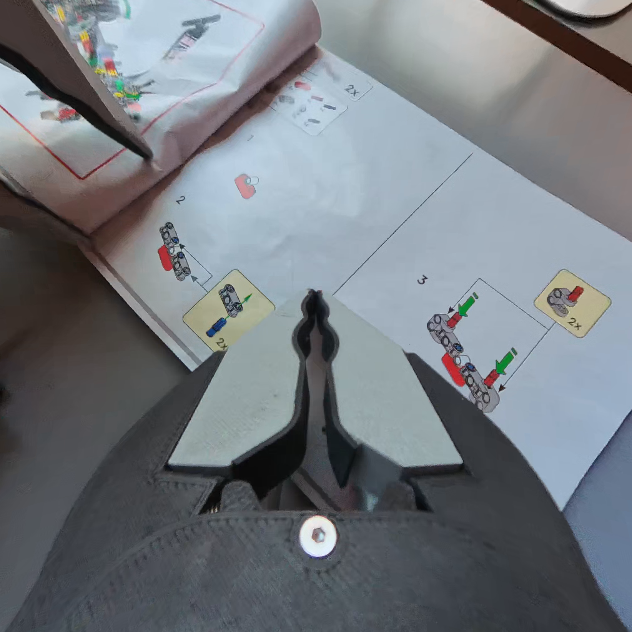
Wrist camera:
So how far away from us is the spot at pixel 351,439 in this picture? 69 millimeters
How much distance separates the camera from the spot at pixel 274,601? 42 millimeters
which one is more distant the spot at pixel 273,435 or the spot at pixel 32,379 the spot at pixel 32,379
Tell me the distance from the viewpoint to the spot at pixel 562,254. 157 millimeters
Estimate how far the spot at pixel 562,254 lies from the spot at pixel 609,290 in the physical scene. 27 millimeters
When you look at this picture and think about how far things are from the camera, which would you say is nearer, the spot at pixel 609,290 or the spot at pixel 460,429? the spot at pixel 460,429
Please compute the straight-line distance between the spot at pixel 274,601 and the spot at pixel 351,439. 32 millimeters
